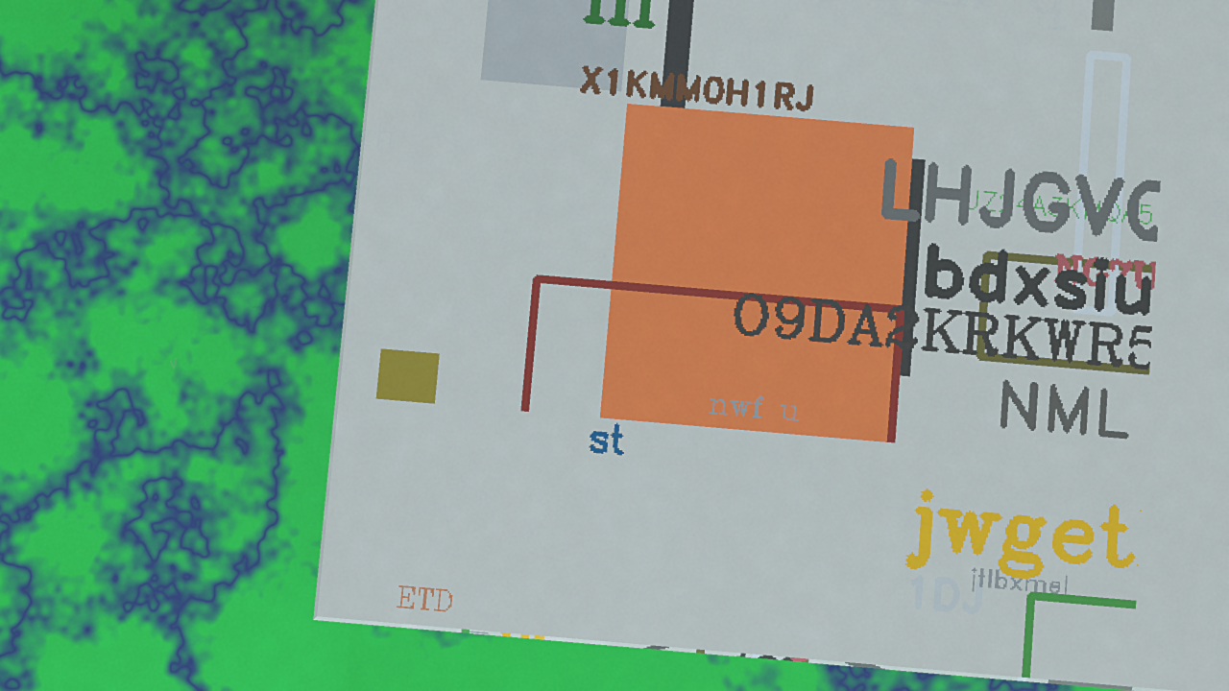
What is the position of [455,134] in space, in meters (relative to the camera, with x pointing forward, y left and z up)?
(0.426, 0.034, 0.045)

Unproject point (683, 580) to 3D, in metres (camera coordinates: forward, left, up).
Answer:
(0.416, -0.014, -0.048)

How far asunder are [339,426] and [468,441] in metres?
0.027

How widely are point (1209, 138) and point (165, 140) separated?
241 mm

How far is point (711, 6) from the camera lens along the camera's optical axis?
429 millimetres

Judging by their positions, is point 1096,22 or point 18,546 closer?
point 1096,22

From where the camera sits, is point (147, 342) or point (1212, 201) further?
point (147, 342)

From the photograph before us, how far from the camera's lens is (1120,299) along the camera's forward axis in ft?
1.385

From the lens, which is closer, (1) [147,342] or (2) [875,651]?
(2) [875,651]

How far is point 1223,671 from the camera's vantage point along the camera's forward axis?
0.414 metres

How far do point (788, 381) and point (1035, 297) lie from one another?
0.055 m

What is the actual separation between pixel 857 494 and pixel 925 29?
0.328ft

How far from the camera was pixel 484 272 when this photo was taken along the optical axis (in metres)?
0.423

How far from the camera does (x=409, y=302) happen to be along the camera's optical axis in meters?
0.422

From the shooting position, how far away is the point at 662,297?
1.386ft

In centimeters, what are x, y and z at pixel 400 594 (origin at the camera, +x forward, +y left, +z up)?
(41.6, 4.4, -5.1)

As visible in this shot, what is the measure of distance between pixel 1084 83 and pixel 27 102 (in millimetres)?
248

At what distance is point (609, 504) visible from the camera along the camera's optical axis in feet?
1.371

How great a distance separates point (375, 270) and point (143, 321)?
8.5 cm

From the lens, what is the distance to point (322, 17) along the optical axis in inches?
19.22

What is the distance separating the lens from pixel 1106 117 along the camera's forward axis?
42.6cm
